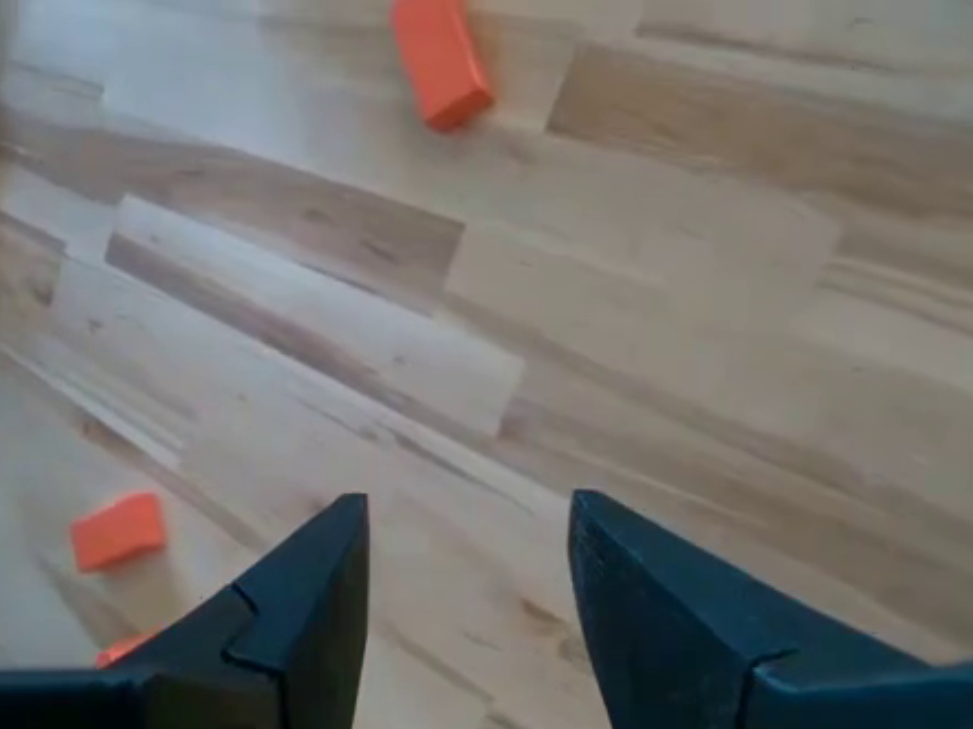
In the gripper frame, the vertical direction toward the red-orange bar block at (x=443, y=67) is up.
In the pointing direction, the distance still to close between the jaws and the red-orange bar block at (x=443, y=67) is 9.4 in.
